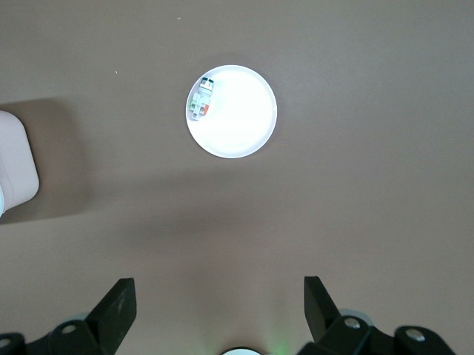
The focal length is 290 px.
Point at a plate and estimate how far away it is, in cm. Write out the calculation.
Location: (238, 125)
Endpoints: (231, 65), (231, 157)
Size in the image = 157 - 65 = 92 px
True size: about 18.4 cm
Distance = focal length * true size / size in the image = 290 * 18.4 / 92 = 58.0 cm
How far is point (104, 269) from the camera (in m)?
0.664
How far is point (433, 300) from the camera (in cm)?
65.5
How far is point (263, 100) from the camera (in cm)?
58.2
